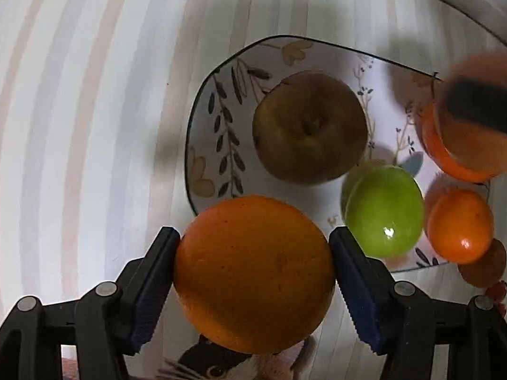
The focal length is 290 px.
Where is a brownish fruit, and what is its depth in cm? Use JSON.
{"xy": [310, 134], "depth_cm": 14.1}
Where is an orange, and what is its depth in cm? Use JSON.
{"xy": [253, 274], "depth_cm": 8.6}
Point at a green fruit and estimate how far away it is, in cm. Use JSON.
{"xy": [384, 210], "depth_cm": 15.6}
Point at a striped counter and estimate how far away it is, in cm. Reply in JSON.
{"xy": [29, 99], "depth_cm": 16.7}
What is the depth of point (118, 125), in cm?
18.2
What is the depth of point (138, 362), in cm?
17.1
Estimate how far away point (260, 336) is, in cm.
8.3
